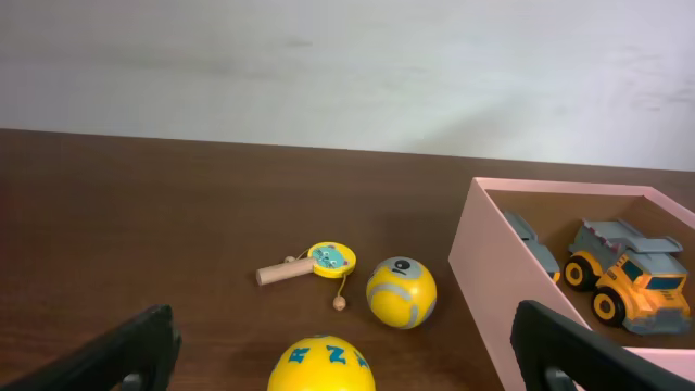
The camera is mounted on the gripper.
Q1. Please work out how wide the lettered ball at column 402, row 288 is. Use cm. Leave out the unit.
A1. 5.5

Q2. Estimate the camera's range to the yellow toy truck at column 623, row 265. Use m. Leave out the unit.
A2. 0.307

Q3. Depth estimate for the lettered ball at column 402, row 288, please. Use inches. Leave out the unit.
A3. 10.7

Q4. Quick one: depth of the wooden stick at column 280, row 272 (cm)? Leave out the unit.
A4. 32.8

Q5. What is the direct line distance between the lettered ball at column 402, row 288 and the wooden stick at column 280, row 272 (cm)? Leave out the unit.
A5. 11.8

